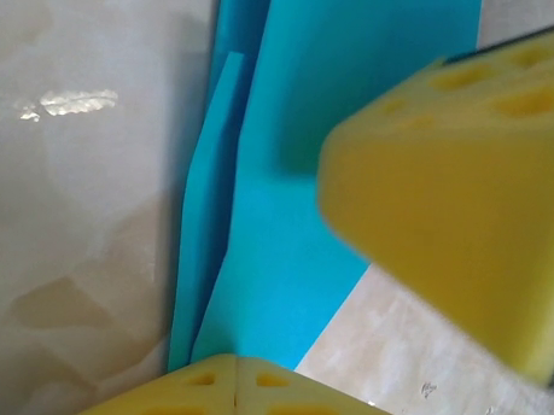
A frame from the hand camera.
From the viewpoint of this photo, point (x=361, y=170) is 71 millimeters away.
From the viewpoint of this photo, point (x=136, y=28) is 68 millimeters away.
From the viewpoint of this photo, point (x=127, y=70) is 68 millimeters away.
